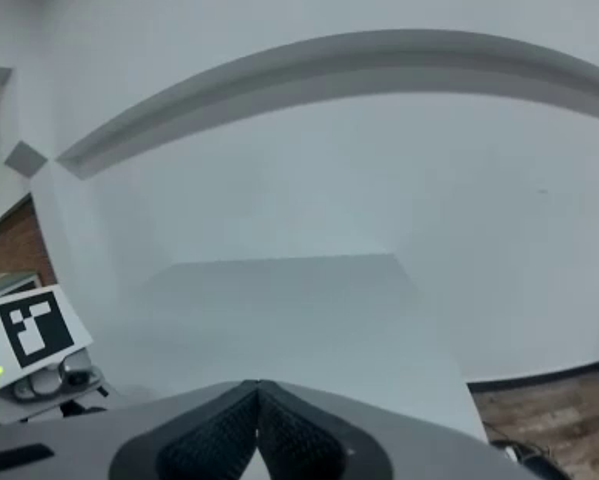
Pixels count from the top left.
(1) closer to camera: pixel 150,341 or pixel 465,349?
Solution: pixel 150,341
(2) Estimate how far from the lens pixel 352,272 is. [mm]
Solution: about 772 mm
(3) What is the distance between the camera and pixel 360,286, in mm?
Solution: about 664 mm
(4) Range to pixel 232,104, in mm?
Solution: about 863 mm
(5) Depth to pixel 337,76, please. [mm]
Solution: about 790 mm
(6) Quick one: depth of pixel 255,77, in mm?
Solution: about 824 mm
